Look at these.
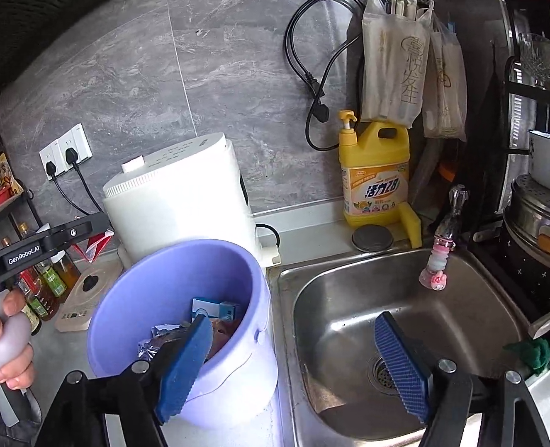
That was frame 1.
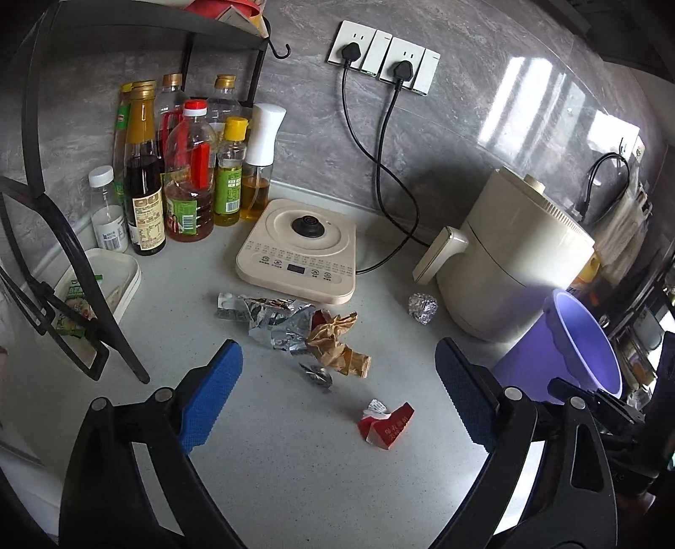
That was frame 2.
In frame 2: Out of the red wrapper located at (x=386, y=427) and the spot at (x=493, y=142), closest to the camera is the red wrapper located at (x=386, y=427).
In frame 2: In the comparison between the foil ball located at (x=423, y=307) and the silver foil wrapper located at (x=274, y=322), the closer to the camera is the silver foil wrapper.
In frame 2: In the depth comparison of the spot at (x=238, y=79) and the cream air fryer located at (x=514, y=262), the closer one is the cream air fryer located at (x=514, y=262).
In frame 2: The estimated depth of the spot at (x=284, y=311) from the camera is 25 centimetres.
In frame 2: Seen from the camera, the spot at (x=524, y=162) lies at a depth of 40 centimetres.
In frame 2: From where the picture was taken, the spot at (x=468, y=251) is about 37 centimetres away.
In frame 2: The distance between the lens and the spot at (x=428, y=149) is 42 centimetres.
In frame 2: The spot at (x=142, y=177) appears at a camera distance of 25 centimetres.
